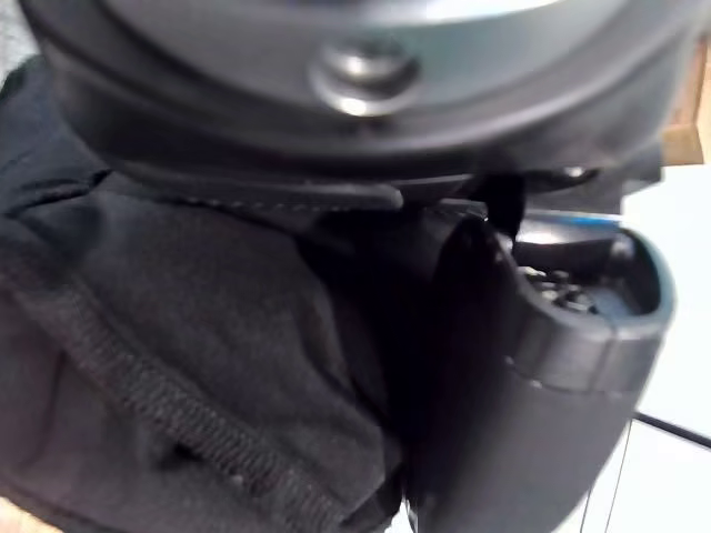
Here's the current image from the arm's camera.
Query: What is the depth value of the black fabric located at (167, 365)? Give it in millimetres. Leave out the unit. It may not be in the frame, in which case answer "n/a".
Result: 67
